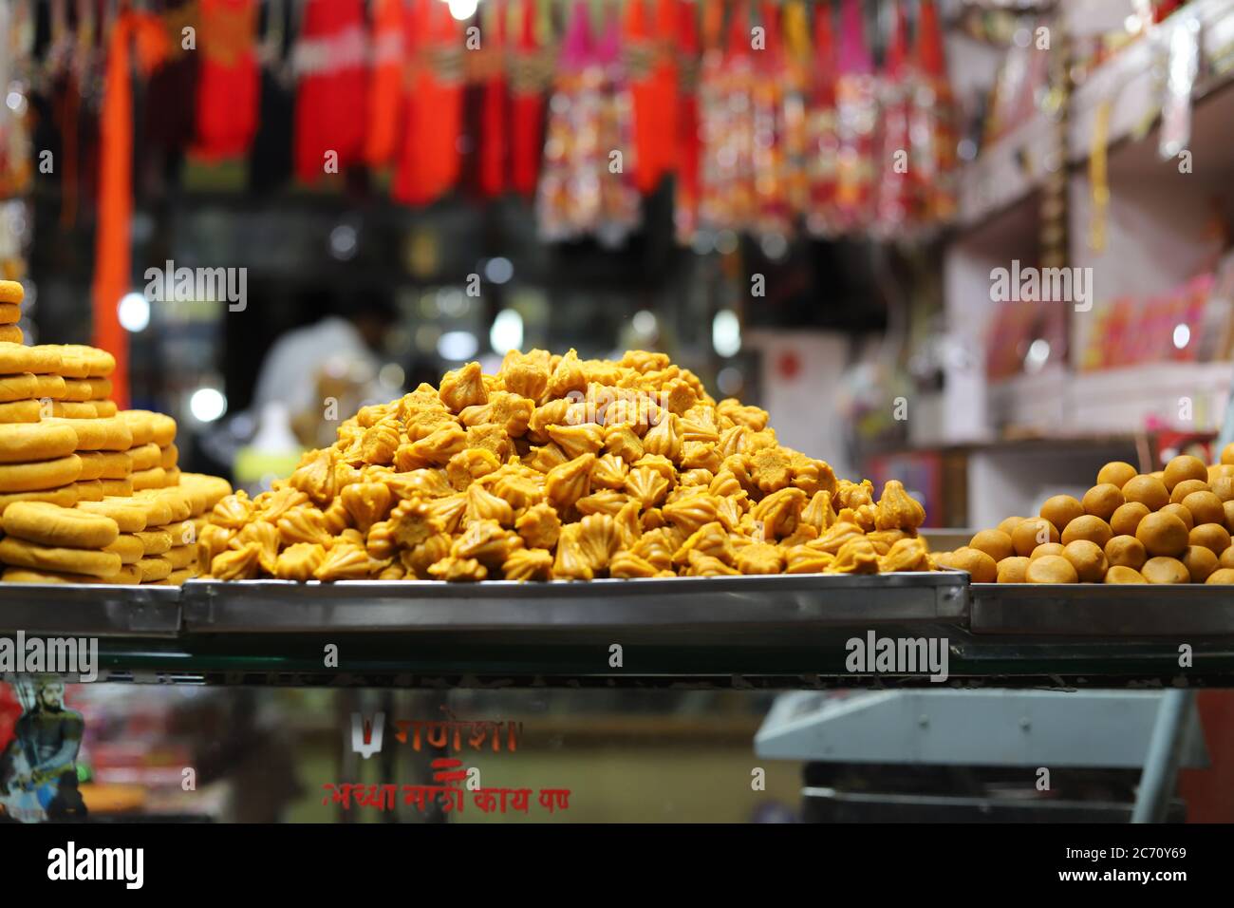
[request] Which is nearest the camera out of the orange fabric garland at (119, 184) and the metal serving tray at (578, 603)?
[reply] Should be the metal serving tray.
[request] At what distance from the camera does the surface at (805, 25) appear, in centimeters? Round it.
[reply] Looks like 276 cm.
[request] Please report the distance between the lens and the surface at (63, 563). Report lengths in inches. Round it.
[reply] Somewhere near 49 in.
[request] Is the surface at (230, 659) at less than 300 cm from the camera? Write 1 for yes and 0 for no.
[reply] 1
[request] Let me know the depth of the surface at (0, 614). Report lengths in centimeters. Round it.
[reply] It's 120 cm away.
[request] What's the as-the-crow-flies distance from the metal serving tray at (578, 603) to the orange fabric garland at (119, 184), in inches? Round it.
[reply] Approximately 53 in.
